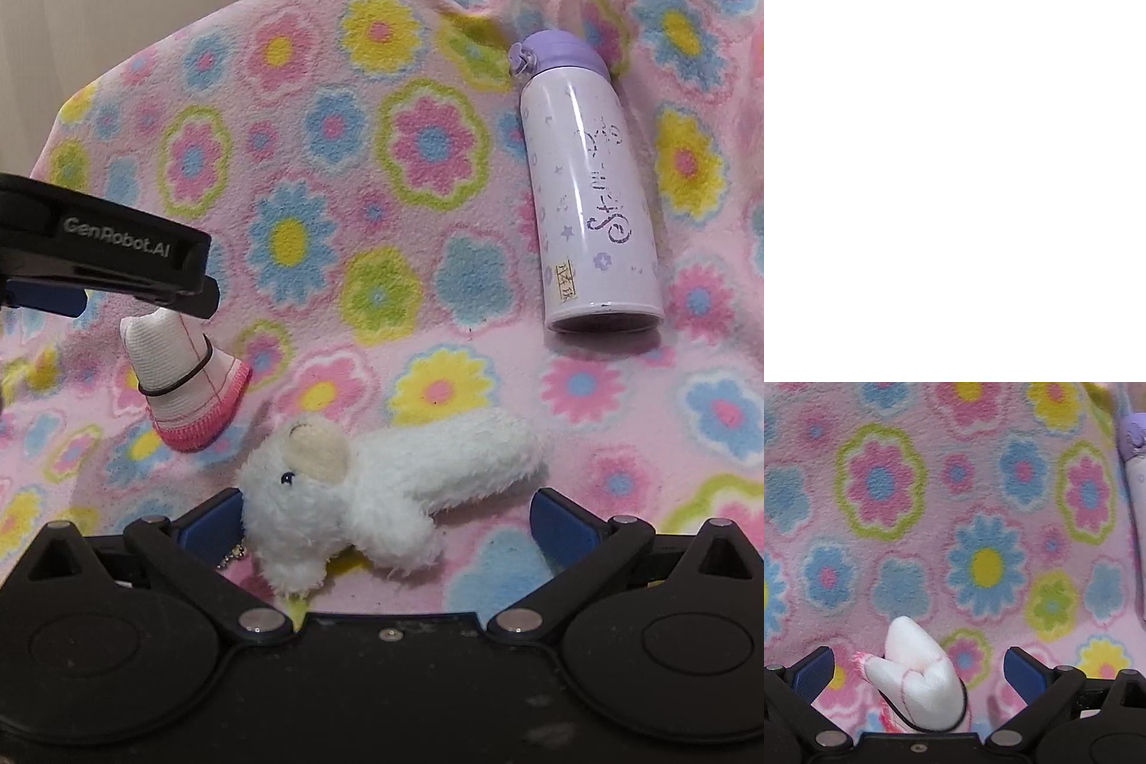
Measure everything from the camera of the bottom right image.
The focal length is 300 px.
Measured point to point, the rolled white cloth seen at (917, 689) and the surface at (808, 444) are 18.1cm apart.
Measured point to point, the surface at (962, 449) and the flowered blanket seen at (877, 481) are 6.4cm apart.
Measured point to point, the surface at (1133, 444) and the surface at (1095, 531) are 9.3cm apart.
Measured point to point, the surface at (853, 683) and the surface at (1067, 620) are 18.8cm apart.
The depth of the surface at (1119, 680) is 8.6cm.
